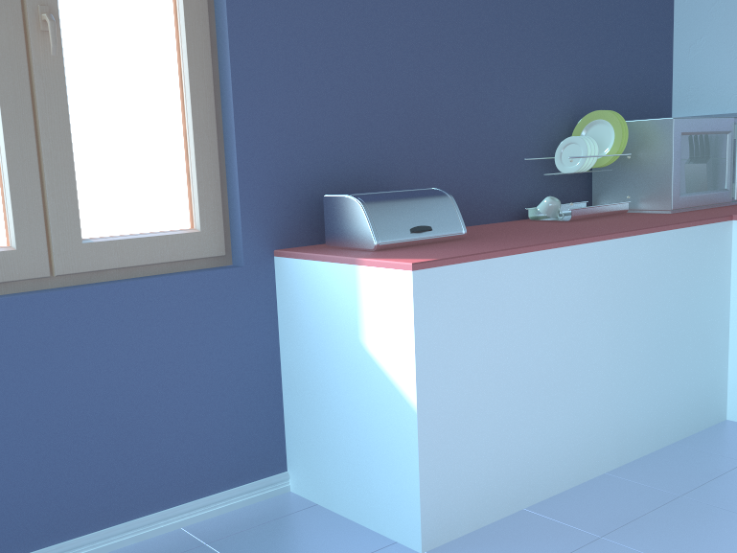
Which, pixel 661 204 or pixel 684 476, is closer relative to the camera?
pixel 684 476

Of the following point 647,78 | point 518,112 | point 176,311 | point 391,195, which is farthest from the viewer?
point 647,78

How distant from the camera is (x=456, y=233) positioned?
254 cm

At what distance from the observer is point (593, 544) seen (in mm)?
2173

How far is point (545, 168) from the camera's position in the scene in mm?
3284

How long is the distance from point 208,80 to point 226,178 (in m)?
0.28

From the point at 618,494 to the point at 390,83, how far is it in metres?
1.45

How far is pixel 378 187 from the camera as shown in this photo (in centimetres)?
275

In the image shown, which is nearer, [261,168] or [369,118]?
[261,168]

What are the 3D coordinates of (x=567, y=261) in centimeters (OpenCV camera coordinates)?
(57, -4, 245)

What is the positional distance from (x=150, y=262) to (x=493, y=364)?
97 cm

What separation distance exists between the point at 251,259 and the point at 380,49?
0.80 m

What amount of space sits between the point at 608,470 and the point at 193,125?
5.37 ft

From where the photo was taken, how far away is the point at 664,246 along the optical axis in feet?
9.06

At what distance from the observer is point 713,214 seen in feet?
10.2

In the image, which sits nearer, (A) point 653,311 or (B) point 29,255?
(B) point 29,255

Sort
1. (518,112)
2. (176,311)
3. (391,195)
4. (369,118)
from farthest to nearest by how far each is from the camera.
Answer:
(518,112)
(369,118)
(391,195)
(176,311)

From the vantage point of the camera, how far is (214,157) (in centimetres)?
241

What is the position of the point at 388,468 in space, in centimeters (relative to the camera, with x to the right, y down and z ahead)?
(5, 50, 222)

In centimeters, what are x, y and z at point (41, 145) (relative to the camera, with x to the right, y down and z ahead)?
(-81, -32, 210)

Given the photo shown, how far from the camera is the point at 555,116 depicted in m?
3.30

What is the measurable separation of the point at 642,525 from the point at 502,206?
1.29 metres

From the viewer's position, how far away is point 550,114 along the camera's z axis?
328 cm
